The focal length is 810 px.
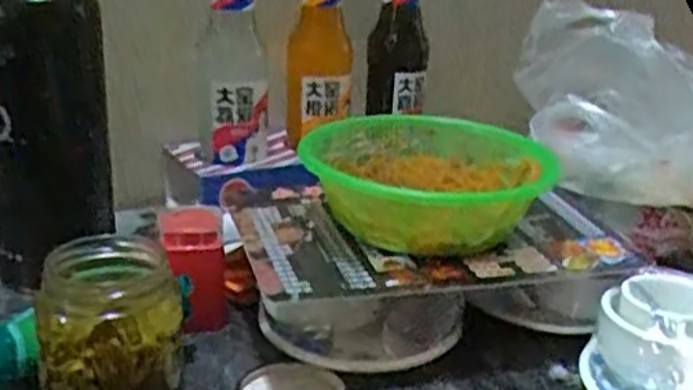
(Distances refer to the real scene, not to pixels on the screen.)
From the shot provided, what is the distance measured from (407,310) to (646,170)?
0.263 m

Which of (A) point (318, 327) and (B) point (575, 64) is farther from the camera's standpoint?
(B) point (575, 64)

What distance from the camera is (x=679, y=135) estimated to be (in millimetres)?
656

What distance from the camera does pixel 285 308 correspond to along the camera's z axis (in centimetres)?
50.6

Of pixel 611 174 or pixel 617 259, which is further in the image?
pixel 611 174

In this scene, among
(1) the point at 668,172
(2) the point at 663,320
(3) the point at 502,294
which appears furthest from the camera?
(1) the point at 668,172

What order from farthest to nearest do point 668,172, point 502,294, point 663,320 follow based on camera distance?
1. point 668,172
2. point 502,294
3. point 663,320

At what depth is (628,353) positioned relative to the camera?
0.524 m

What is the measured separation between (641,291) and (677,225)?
150 mm

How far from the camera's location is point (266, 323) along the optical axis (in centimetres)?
51.4

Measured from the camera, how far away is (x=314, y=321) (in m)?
0.517

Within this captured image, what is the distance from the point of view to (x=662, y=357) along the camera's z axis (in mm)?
478

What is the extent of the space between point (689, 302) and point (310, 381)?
0.804 ft

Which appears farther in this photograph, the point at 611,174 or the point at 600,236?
the point at 611,174

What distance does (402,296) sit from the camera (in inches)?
21.01

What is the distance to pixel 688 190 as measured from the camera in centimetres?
67.4

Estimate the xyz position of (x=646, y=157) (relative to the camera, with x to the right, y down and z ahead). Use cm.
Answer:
(24.7, -3.1, 66.1)

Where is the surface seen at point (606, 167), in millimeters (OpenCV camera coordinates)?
(216, -23, 666)

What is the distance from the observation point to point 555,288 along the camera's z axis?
557mm

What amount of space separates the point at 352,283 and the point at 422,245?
0.054m

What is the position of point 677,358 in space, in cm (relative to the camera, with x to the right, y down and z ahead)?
(19.4, 9.6, 47.2)

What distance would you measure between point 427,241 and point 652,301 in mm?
148

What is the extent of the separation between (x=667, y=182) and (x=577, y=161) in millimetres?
75
